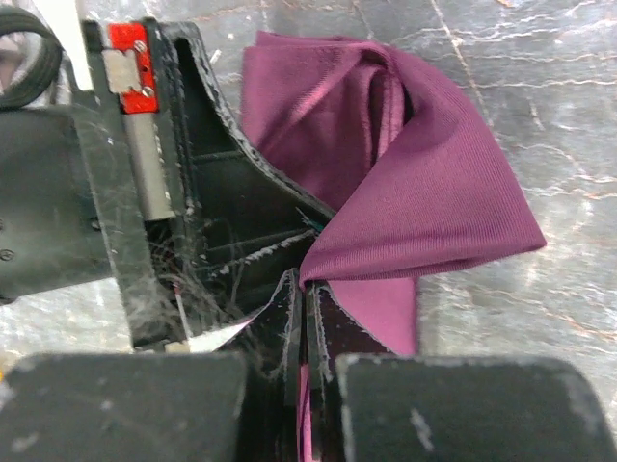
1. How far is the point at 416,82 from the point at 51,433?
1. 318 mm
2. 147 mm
2
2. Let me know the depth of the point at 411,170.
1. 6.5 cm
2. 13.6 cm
2
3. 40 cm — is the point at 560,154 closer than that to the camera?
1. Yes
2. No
1
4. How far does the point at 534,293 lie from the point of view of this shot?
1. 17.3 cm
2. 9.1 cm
1
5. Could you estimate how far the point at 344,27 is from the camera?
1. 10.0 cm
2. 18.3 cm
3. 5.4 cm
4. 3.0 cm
2
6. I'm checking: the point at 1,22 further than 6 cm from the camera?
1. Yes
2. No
1
